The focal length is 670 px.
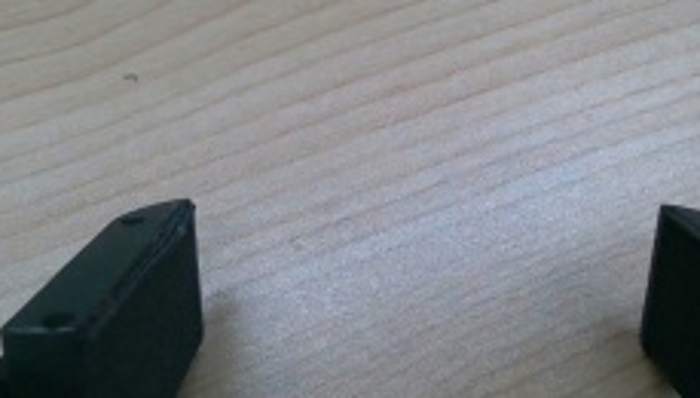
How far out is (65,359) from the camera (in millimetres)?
62

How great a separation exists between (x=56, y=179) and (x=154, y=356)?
0.06 metres

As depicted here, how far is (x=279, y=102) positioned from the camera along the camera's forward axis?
0.13 m

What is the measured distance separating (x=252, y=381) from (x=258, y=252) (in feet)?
0.07

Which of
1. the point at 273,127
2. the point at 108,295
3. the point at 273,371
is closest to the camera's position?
the point at 108,295

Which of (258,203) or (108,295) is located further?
(258,203)

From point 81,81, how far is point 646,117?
11.2 centimetres

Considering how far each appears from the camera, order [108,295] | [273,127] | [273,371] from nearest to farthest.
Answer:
[108,295] < [273,371] < [273,127]

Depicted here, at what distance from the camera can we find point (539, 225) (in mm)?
117

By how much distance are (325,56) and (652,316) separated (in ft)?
0.26

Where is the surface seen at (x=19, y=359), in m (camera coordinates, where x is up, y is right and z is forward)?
(-0.015, -0.031, 0.062)

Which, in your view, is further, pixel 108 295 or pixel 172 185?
pixel 172 185

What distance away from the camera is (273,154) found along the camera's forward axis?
0.12 meters

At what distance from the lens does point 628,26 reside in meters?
0.14

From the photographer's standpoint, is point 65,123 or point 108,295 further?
point 65,123

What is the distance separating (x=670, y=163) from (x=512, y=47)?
0.127 feet

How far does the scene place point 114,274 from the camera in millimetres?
71

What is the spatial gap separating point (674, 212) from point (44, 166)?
10.6 cm

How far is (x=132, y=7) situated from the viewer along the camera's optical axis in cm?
14.2

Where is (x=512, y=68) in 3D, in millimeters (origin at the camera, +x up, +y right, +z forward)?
(26, 33, 134)

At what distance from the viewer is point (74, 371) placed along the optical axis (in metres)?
0.06

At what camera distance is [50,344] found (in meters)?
0.06

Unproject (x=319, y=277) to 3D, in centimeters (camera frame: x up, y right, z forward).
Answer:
(-1.3, -0.5, 11.2)
